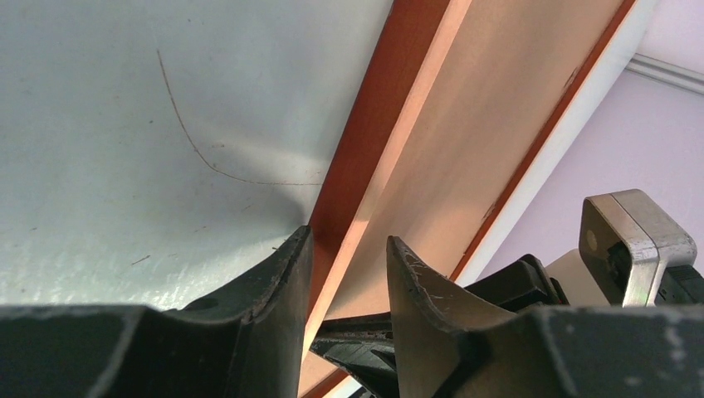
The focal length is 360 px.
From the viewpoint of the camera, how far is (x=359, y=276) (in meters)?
0.213

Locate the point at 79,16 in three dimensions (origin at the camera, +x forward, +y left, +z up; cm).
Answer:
(6.3, 4.9, 3.3)

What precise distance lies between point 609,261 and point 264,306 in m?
0.157

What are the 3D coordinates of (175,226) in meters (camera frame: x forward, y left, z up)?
(0.104, 0.052, -0.008)

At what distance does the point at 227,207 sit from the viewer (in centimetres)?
11.6

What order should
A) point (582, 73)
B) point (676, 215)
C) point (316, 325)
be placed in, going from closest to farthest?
point (316, 325) < point (582, 73) < point (676, 215)

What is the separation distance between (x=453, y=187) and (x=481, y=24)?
127 millimetres

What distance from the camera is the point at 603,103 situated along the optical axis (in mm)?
794

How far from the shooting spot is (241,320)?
63 mm

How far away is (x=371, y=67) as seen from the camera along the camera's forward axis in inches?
5.06

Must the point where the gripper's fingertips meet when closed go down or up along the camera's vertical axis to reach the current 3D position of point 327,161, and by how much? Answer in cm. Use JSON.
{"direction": "up", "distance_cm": 3.3}

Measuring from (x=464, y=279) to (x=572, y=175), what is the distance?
14.52 inches

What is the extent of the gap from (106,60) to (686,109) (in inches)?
39.10

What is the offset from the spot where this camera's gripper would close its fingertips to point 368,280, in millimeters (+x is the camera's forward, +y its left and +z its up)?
(80, -11, -34)

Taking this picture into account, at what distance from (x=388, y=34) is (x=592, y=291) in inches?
6.21

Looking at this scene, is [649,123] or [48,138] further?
[649,123]

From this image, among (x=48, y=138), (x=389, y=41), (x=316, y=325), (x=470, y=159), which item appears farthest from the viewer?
(x=470, y=159)

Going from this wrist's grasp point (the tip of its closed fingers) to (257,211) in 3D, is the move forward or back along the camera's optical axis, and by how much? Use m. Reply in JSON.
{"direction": "back", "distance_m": 0.022}

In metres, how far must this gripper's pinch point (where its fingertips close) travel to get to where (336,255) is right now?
0.010

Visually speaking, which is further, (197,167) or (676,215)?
(676,215)

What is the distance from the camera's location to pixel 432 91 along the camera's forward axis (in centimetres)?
16.1

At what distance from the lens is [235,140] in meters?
0.103

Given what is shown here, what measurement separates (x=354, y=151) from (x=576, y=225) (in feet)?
2.787

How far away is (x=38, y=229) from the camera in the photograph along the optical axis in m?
0.077

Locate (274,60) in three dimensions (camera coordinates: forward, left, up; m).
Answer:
(0.098, 0.022, 0.038)

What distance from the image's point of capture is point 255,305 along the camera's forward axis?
76 mm
